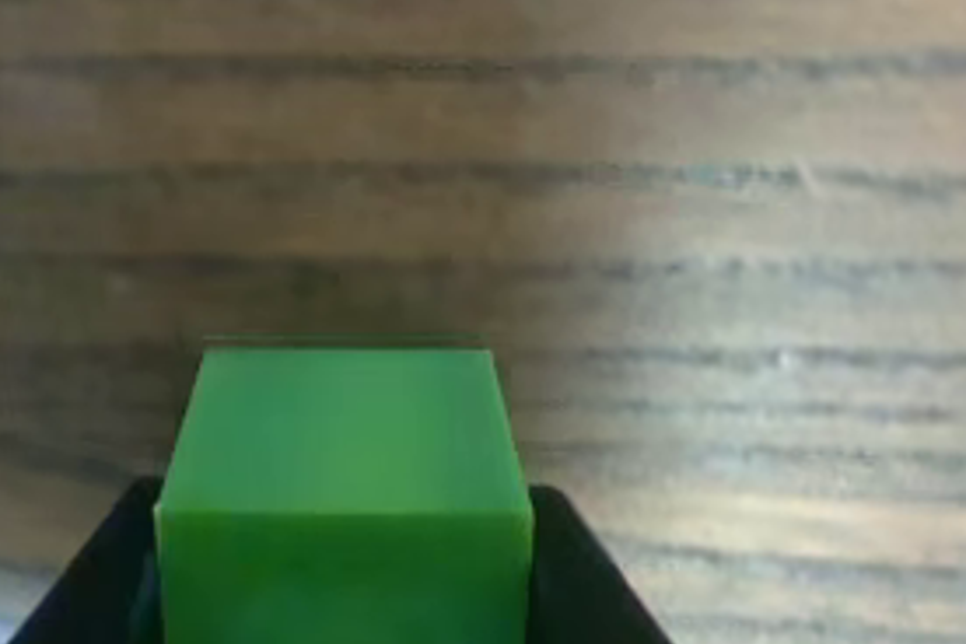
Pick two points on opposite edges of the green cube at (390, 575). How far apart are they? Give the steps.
Real size ≈ 2.4 cm
Edge pixels: (162, 575), (526, 575)
Apparent size = 526 - 162 = 364 px
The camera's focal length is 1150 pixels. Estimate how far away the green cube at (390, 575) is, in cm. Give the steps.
Distance = focal length × real size / apparent size = 1150 × 2.4 / 364 = 7.6 cm
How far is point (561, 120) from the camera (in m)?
0.10
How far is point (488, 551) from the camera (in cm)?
7.5
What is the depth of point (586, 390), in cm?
10.7
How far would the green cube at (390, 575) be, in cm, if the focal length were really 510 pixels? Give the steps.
Distance = focal length × real size / apparent size = 510 × 2.4 / 364 = 3.4 cm
